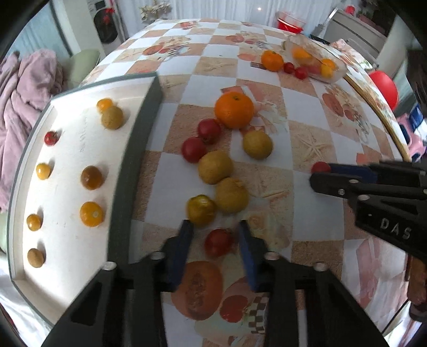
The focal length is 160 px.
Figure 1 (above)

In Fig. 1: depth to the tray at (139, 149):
5 inches
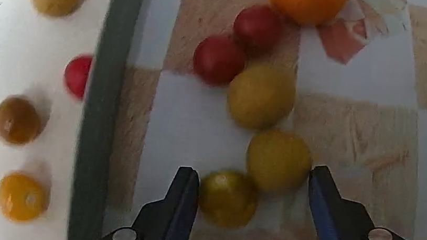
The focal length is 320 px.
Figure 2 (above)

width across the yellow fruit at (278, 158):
1 inch
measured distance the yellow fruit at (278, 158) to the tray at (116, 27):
3 inches
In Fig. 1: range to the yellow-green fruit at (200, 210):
5 inches
